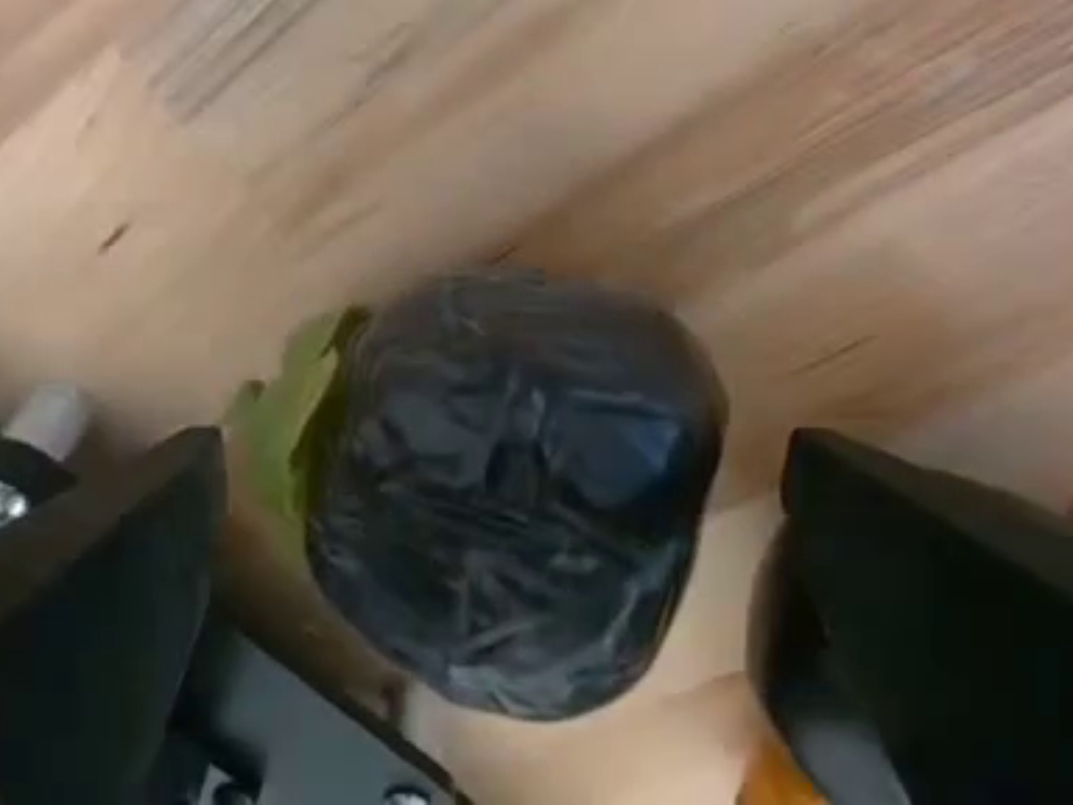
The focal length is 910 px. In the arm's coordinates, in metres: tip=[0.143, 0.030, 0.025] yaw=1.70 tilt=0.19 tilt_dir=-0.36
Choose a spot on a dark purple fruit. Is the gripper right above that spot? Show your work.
Dark purple fruit: pixel (509, 529)
Where the gripper would land: (522, 469)
Gap right in the image: about -0.001 m
Gap up in the image: about -0.004 m
Image right, in the arm's axes = (cos(yaw), sin(yaw)) = (cos(1.70), sin(1.70)) = (-0.129, 0.992)
Image up, in the arm's axes = (-sin(yaw), cos(yaw)) = (-0.992, -0.129)
Move = gap right * image right + gap up * image up = -0.001 * (-0.129, 0.992) + (-0.004) * (-0.992, -0.129) = (0.004, 0.000) m
Target = tip + move = (0.143, 0.030) + (0.004, 0.000) = (0.147, 0.030) m
Distance to move = sqrt(0.004^2 + 0.000^2) = 0.004 m
Lined up (within 0.02 m)? 0.004 < 0.02, so yes
